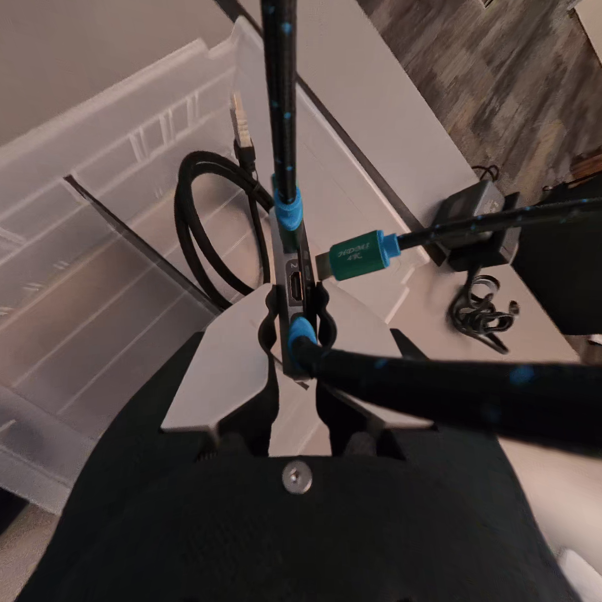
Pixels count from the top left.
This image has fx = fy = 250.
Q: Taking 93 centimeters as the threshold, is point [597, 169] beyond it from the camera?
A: yes
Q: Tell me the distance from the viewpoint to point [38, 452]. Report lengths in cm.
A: 16.7 centimeters
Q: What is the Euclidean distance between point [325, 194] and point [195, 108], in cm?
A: 12.7 centimeters
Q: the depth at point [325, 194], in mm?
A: 252 millimeters
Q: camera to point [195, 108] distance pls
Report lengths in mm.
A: 189 millimeters
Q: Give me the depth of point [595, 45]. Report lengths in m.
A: 2.297 meters
